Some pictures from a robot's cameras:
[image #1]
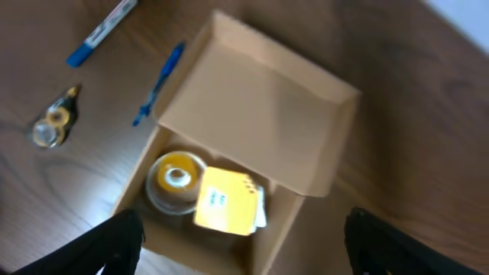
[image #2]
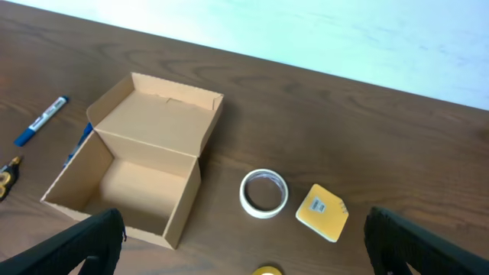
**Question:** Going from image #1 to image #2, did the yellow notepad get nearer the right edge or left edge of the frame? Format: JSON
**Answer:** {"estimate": "right edge"}

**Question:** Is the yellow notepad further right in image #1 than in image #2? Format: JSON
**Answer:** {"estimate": "no"}

